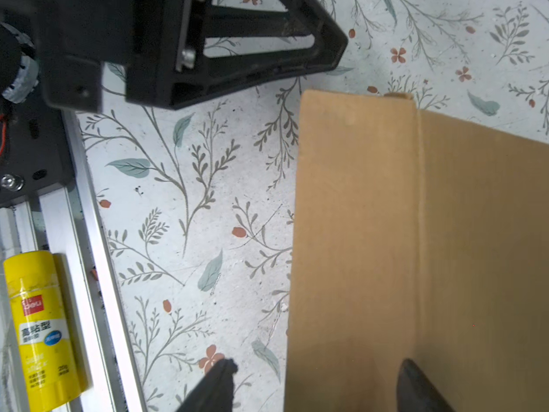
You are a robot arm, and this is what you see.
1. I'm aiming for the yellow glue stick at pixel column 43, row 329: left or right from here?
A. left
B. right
A.
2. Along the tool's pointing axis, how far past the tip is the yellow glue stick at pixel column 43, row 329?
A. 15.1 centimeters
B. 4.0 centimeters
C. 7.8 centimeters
C.
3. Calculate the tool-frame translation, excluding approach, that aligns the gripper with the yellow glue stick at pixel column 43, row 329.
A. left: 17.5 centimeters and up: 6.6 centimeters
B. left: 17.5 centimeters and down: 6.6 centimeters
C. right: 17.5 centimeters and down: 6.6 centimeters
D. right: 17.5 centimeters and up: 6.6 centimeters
B.
